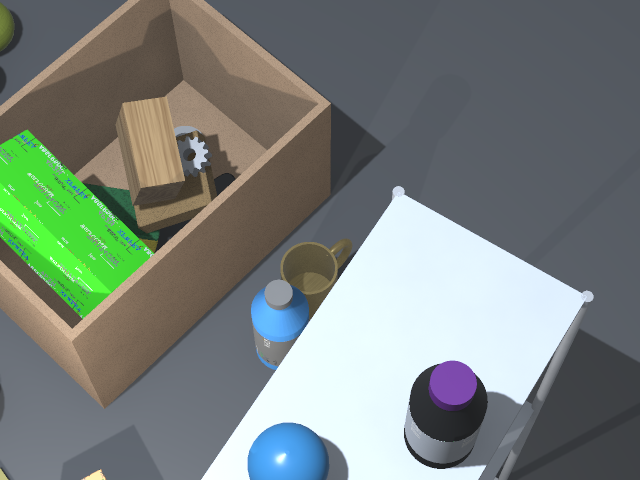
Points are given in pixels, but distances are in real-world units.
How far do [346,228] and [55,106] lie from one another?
0.378 m

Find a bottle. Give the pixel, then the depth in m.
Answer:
(444,414), 0.866 m

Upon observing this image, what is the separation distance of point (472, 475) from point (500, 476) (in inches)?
21.10

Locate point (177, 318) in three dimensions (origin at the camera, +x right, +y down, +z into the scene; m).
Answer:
(-0.163, 0.090, 1.527)

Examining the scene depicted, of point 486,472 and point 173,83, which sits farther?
point 173,83

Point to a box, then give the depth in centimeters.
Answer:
(63, 226), 138.1 centimeters

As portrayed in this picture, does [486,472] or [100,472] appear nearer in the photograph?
[486,472]

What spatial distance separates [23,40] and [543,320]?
0.992 m

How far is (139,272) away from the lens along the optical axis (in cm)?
137.0

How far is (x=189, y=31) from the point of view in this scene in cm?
158.5

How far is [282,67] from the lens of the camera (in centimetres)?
147.4

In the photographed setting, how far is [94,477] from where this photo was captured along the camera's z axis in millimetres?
1424

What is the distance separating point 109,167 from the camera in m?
1.668

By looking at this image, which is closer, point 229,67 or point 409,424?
point 409,424

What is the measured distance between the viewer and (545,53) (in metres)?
1.740

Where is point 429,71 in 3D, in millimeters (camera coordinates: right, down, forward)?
(142, -218, 1729)

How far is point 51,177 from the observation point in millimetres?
1411

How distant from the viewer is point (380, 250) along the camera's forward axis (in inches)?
40.13

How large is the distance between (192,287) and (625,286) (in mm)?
519
